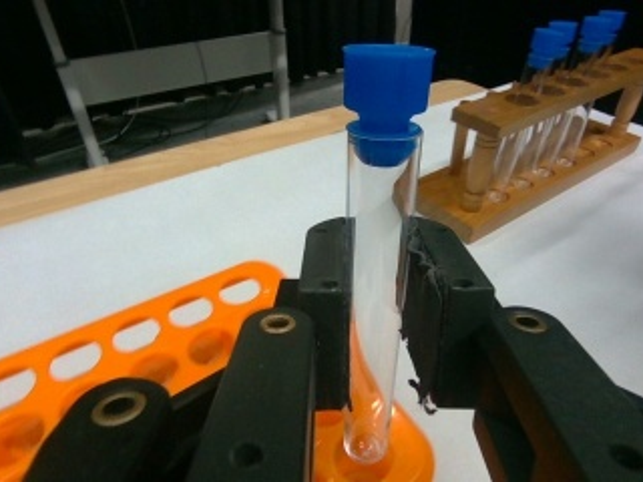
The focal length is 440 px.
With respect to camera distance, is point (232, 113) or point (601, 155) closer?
point (601, 155)

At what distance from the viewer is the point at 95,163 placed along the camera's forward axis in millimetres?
1567

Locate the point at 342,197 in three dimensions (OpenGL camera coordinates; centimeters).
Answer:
(1.7, 3.4, -34.0)

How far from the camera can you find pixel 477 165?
278 mm

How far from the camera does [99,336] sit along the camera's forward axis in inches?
6.83

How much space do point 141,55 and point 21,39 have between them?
55.6cm

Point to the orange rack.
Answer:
(59,370)

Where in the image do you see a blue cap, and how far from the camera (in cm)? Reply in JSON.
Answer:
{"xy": [390, 99], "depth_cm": 5.6}

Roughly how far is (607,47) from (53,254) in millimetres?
402

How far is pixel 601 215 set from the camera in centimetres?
31.8

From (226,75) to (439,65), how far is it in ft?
2.674

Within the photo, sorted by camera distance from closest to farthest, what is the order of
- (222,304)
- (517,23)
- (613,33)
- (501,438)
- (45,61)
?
(501,438)
(222,304)
(613,33)
(517,23)
(45,61)

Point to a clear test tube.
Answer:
(378, 302)

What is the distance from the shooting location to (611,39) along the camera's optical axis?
284 millimetres

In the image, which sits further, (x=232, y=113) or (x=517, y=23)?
(x=232, y=113)

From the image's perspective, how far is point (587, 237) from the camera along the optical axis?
0.296 m

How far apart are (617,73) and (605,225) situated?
0.391 feet

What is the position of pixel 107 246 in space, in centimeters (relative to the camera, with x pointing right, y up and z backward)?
(-14.3, -0.3, -29.7)

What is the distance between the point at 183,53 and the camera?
156.8 cm

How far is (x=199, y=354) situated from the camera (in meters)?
0.169
